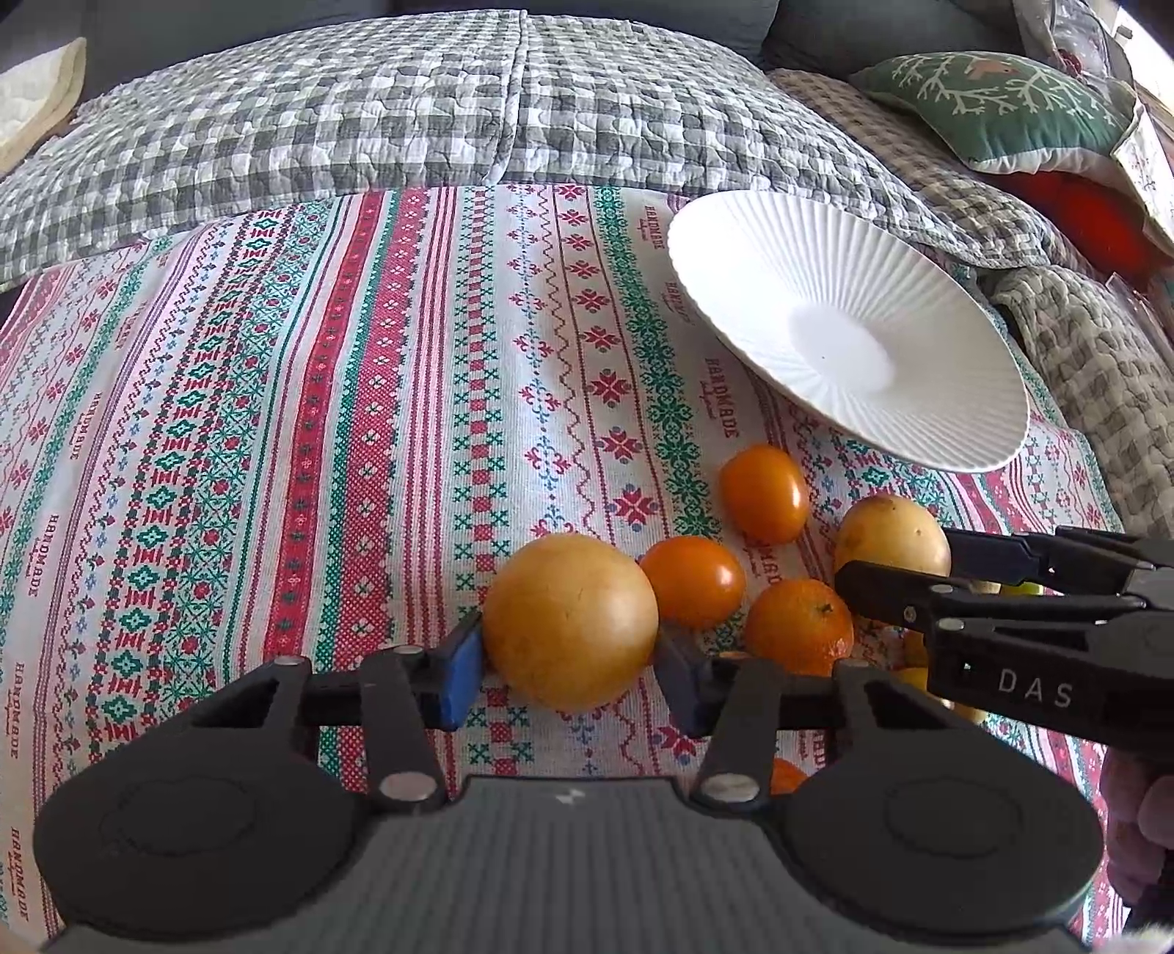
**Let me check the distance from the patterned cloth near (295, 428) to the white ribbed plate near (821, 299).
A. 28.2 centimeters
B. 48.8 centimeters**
A. 28.2 centimeters

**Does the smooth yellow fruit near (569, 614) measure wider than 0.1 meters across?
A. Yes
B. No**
B. No

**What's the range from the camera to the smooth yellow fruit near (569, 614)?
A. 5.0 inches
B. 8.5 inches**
A. 5.0 inches

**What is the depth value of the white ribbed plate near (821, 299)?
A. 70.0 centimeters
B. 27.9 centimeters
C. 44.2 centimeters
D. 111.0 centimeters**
B. 27.9 centimeters

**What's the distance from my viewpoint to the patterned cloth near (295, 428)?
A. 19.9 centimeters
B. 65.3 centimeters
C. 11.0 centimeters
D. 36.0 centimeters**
A. 19.9 centimeters

